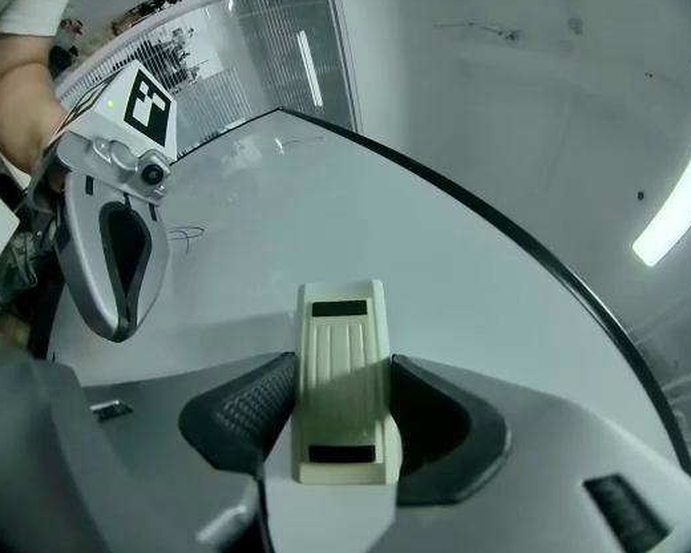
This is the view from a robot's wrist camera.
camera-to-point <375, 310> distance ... 0.11 meters
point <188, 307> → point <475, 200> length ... 0.33 meters
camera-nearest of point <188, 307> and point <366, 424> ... point <366, 424>
